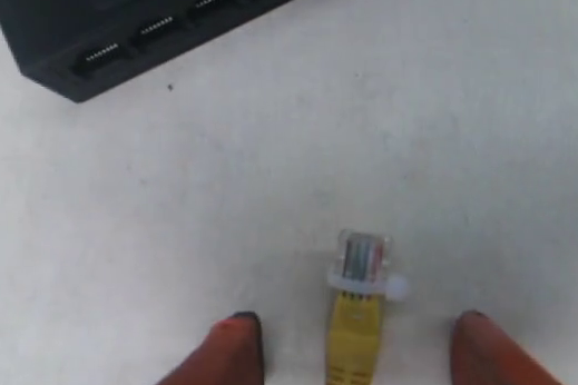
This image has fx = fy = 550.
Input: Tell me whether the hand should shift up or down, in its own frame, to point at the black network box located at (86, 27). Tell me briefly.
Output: It's up in the gripper's frame.
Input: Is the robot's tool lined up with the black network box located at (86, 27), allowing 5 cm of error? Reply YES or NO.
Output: NO
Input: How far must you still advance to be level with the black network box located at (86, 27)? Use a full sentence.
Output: In the pointing direction, the distance still to close between the jaws and the black network box located at (86, 27) is 0.019 m.
